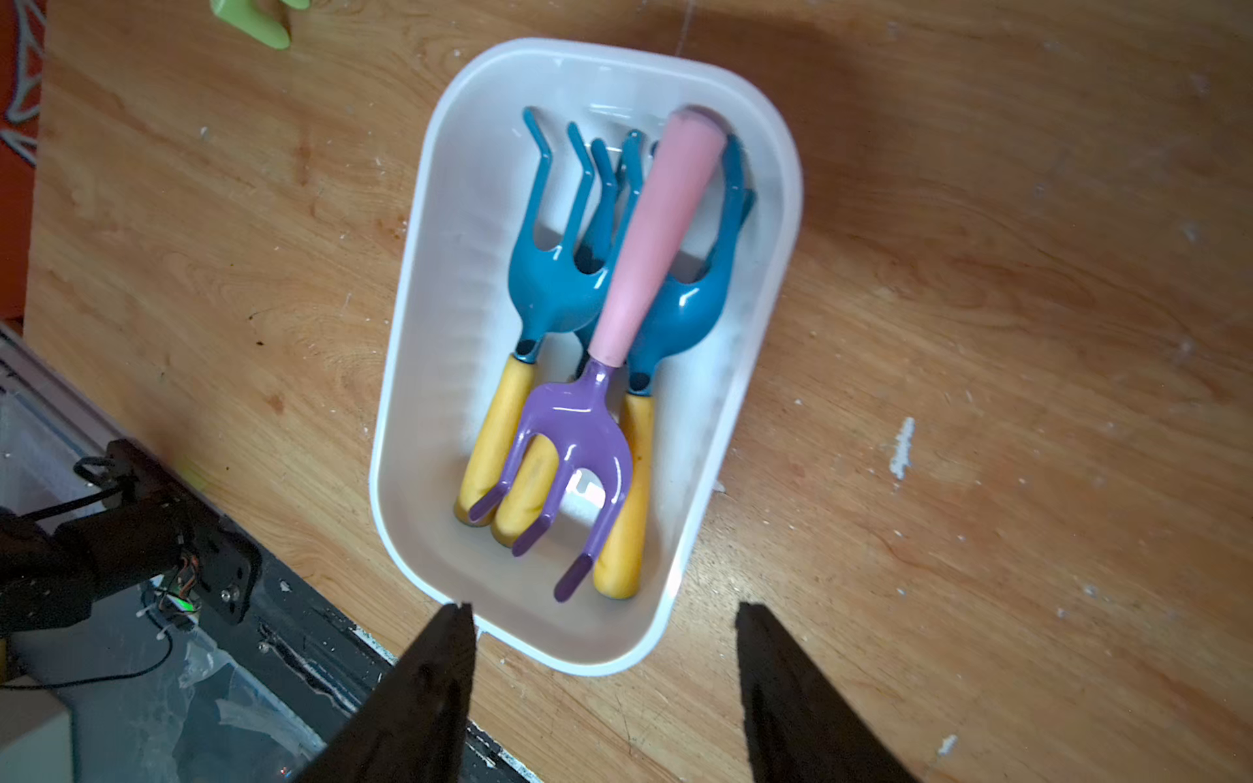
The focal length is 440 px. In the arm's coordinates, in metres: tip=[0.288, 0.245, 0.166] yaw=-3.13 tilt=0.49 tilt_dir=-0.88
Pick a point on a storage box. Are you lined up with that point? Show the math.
Storage box: pixel (455, 272)
Where the gripper would land: (683, 497)
Error right in the image ≈ -0.128 m
Error up in the image ≈ 0.091 m
Image right, in the arm's axes = (cos(yaw), sin(yaw)) = (cos(-3.13), sin(-3.13)) = (-1.000, -0.012)
Image up, in the arm's axes = (-sin(yaw), cos(yaw)) = (0.012, -1.000)
Move = error right × image right + error up × image up = -0.128 × (-1.000, -0.012) + 0.091 × (0.012, -1.000) = (0.129, -0.089) m
New position = tip + move = (0.288, 0.245) + (0.129, -0.089) = (0.417, 0.156) m
Distance to move = √(0.129² + (-0.089)²) = 0.157 m
Lined up (within 0.02 m)? 0.157 ≥ 0.02, so no
